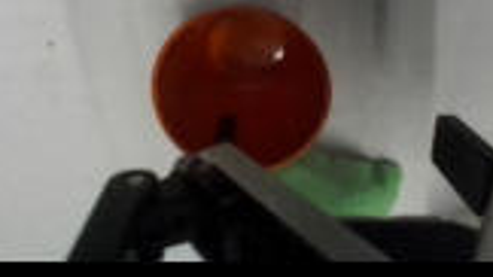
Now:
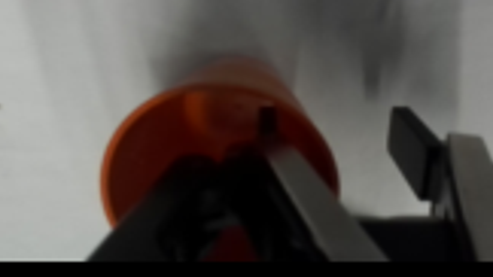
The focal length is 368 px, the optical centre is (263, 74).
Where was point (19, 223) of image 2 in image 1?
[60, 142]
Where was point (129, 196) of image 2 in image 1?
[165, 96]
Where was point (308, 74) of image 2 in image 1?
[309, 20]
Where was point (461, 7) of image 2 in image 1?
out of view
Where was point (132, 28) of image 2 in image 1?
out of view
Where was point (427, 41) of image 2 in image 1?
out of view
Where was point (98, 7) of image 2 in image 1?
out of view
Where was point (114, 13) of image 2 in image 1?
out of view
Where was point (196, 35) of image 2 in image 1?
out of view
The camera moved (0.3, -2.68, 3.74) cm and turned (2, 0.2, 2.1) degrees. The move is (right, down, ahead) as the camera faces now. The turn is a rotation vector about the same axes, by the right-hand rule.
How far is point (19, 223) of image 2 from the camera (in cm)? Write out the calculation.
Match in image 1: (60, 142)
Lens distortion: small
Corrected for the turn = (60, 142) rotated by (-2, -0.2, -2.1) degrees = (60, 163)
Parallax in y = 163 - 223 = -60 px
Pixels from centre = 163 - 74 = 89 px
Depth = (focal length * move down - pixels from centre * move ahead) / parallax = (368 * (-2.68) - 89 * 3.74) / (-60) = (-986.24 - 332.86) / (-60) = -1319.1 / (-60) = 22.0 cm
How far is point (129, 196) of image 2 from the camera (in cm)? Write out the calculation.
Match in image 1: (165, 96)
Lens distortion: small
Corrected for the turn = (165, 96) rotated by (-2, -0.2, -2.1) degrees = (164, 113)
Parallax in y = 113 - 196 = -83 px
Pixels from centre = 113 - 74 = 39 px
Depth = (focal length * move down - pixels from centre * move ahead) / parallax = (368 * (-2.68) - 39 * 3.74) / (-83) = (-986.24 - 145.86) / (-83) = -1132.1 / (-83) = 13.6 cm
